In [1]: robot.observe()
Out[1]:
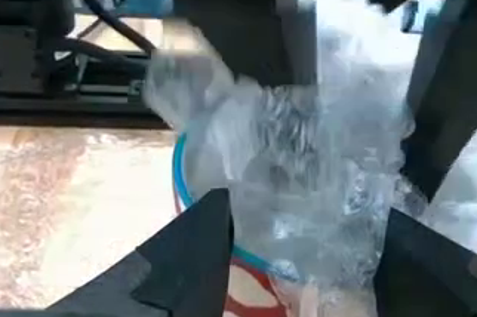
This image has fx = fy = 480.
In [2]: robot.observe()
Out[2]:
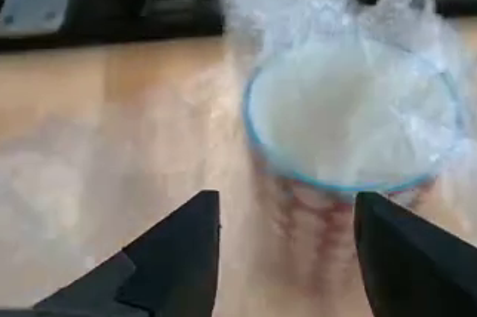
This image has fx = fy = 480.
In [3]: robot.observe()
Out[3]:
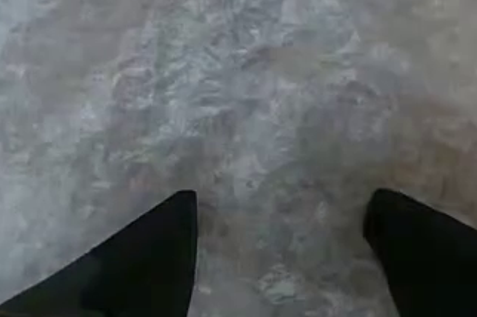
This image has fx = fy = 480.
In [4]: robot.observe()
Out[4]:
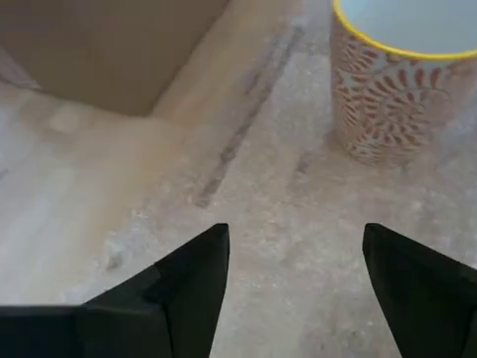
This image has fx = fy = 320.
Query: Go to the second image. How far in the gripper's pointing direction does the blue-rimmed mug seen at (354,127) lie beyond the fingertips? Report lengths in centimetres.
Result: 8.5
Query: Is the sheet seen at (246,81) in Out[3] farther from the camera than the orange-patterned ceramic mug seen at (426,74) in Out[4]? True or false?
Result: false
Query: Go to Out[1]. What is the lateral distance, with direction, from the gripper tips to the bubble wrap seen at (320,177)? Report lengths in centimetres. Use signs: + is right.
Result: 0.6
